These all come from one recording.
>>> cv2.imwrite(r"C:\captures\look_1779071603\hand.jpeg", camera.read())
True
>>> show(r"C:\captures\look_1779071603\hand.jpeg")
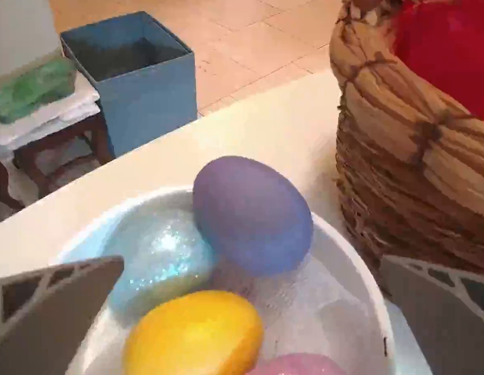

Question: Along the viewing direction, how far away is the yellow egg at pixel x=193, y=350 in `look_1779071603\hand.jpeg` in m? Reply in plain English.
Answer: The camera depth at the yellow egg at pixel x=193, y=350 in `look_1779071603\hand.jpeg` is 0.138 m.

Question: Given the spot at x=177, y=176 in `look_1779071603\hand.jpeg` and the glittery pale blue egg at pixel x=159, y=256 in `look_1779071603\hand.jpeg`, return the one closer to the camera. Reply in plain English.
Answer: For the spot at x=177, y=176 in `look_1779071603\hand.jpeg` versus the glittery pale blue egg at pixel x=159, y=256 in `look_1779071603\hand.jpeg`, closer to the camera is the glittery pale blue egg at pixel x=159, y=256 in `look_1779071603\hand.jpeg`.

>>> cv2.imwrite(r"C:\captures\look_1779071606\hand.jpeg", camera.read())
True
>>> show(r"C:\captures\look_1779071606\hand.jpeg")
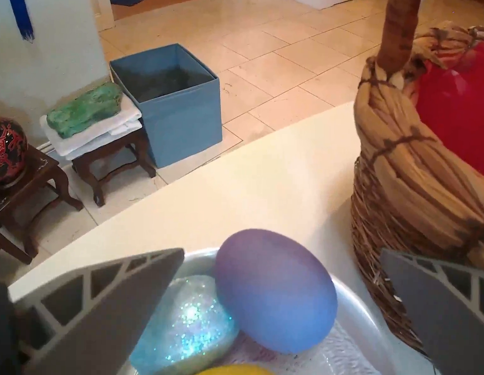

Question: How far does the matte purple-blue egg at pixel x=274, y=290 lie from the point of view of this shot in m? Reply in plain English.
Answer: The matte purple-blue egg at pixel x=274, y=290 lies at roughly 0.106 m from the camera.

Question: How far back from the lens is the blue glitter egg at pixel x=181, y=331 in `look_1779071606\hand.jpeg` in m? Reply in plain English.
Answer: The blue glitter egg at pixel x=181, y=331 in `look_1779071606\hand.jpeg` sits 0.122 m from the camera.

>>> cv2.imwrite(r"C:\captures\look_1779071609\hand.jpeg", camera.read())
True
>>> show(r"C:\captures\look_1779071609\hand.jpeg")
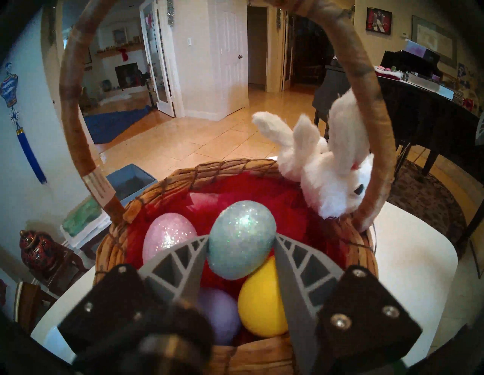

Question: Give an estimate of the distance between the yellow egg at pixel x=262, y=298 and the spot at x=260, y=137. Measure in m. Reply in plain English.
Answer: The yellow egg at pixel x=262, y=298 and the spot at x=260, y=137 sit about 2.502 m from each other.

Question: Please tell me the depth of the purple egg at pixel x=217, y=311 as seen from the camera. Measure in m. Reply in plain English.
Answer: The camera sees the purple egg at pixel x=217, y=311 at a depth of 0.103 m.

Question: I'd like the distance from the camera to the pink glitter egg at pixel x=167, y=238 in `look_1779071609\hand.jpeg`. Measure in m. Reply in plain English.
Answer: The distance between the camera and the pink glitter egg at pixel x=167, y=238 in `look_1779071609\hand.jpeg` comes out to 0.114 m.

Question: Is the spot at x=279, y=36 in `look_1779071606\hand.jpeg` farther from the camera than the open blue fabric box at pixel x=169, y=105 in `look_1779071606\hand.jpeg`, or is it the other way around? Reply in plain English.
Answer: Of the pair the spot at x=279, y=36 in `look_1779071606\hand.jpeg` and the open blue fabric box at pixel x=169, y=105 in `look_1779071606\hand.jpeg`, the one farther out is the spot at x=279, y=36 in `look_1779071606\hand.jpeg`.

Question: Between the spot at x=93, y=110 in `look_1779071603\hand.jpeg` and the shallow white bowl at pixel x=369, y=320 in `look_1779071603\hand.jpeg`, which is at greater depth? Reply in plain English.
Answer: Comparing the spot at x=93, y=110 in `look_1779071603\hand.jpeg` with the shallow white bowl at pixel x=369, y=320 in `look_1779071603\hand.jpeg`, the object at greater depth is the spot at x=93, y=110 in `look_1779071603\hand.jpeg`.

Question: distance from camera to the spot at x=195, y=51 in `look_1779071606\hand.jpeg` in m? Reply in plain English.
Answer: Measured from the camera, the spot at x=195, y=51 in `look_1779071606\hand.jpeg` is 2.018 m away.

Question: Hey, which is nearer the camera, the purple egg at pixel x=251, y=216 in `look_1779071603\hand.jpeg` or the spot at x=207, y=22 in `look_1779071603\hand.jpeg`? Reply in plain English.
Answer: Of the purple egg at pixel x=251, y=216 in `look_1779071603\hand.jpeg` and the spot at x=207, y=22 in `look_1779071603\hand.jpeg`, nearest the camera position is the purple egg at pixel x=251, y=216 in `look_1779071603\hand.jpeg`.

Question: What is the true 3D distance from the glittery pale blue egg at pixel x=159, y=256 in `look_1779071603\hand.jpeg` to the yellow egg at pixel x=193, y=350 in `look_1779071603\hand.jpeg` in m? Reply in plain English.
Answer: A straight line from the glittery pale blue egg at pixel x=159, y=256 in `look_1779071603\hand.jpeg` to the yellow egg at pixel x=193, y=350 in `look_1779071603\hand.jpeg` would be 0.040 m long.

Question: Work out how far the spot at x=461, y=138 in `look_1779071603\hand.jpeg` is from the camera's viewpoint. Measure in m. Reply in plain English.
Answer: The spot at x=461, y=138 in `look_1779071603\hand.jpeg` sits 0.115 m from the camera.

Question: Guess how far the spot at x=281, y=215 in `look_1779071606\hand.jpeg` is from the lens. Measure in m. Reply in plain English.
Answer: Measured from the camera, the spot at x=281, y=215 in `look_1779071606\hand.jpeg` is 0.222 m away.

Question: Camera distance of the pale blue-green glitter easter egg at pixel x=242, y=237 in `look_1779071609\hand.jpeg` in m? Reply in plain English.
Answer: The z-distance from the camera to the pale blue-green glitter easter egg at pixel x=242, y=237 in `look_1779071609\hand.jpeg` is 0.107 m.

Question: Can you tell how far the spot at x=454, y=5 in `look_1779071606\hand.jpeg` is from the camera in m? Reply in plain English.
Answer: The distance from the camera to the spot at x=454, y=5 in `look_1779071606\hand.jpeg` is 3.089 m.

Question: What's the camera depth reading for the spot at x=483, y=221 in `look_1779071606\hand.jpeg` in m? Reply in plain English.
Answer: The distance between the camera and the spot at x=483, y=221 in `look_1779071606\hand.jpeg` comes out to 0.076 m.

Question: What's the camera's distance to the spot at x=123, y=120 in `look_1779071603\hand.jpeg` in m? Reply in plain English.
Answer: The spot at x=123, y=120 in `look_1779071603\hand.jpeg` appears at a camera distance of 1.206 m.

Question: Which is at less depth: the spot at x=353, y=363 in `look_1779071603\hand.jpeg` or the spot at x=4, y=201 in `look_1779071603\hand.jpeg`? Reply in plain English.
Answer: Looking at the spot at x=353, y=363 in `look_1779071603\hand.jpeg` and the spot at x=4, y=201 in `look_1779071603\hand.jpeg`, what sits nearer the lens is the spot at x=353, y=363 in `look_1779071603\hand.jpeg`.

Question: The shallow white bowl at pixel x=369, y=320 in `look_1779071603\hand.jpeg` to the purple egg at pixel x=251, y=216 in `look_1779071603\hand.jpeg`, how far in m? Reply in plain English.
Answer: The actual distance between the shallow white bowl at pixel x=369, y=320 in `look_1779071603\hand.jpeg` and the purple egg at pixel x=251, y=216 in `look_1779071603\hand.jpeg` is close to 0.060 m.

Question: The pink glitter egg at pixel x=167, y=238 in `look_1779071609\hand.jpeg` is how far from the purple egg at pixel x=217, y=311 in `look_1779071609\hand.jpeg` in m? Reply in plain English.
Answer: The purple egg at pixel x=217, y=311 in `look_1779071609\hand.jpeg` and the pink glitter egg at pixel x=167, y=238 in `look_1779071609\hand.jpeg` sit about 0.054 m from each other.

